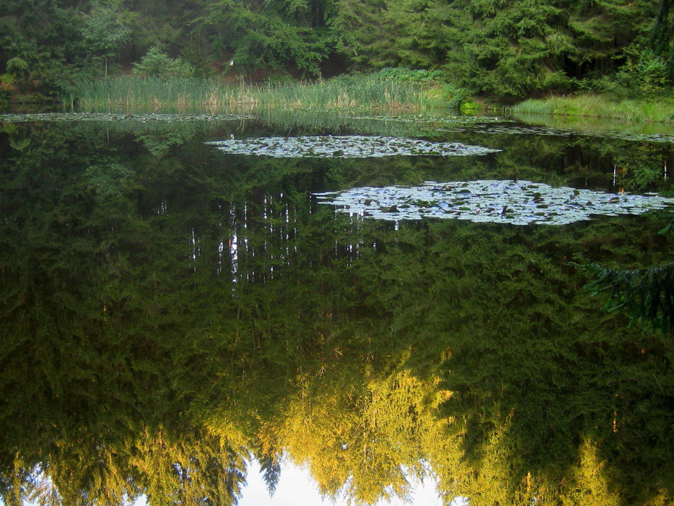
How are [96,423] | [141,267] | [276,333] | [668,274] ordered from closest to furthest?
[668,274]
[96,423]
[276,333]
[141,267]

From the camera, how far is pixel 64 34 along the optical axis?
2589cm

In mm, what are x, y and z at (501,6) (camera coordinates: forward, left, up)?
(22154, -5157, 7724)

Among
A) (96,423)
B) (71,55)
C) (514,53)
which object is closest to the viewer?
(96,423)

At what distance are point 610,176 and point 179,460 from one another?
323 inches

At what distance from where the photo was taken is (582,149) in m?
12.6

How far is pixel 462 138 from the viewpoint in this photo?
14155 millimetres

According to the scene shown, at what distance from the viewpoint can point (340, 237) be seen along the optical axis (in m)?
6.66

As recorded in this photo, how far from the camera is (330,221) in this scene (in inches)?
287

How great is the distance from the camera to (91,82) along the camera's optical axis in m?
24.2

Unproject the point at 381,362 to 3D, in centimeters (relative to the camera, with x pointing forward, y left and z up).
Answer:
(400, -26, -63)

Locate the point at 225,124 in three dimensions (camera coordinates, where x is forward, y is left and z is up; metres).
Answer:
(17.87, 2.79, 3.23)

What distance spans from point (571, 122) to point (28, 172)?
13362 mm

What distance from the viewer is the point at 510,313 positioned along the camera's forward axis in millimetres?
4746

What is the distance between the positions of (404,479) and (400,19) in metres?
26.3

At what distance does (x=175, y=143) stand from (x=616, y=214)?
891 centimetres

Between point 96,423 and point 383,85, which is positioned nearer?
point 96,423

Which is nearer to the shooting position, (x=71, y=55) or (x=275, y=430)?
(x=275, y=430)

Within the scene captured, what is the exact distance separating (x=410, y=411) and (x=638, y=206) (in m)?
5.14

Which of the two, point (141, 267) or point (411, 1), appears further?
point (411, 1)

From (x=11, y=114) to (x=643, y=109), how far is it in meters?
17.8

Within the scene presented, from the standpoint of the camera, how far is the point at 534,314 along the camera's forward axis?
4.73m

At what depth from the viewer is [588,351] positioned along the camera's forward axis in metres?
4.15
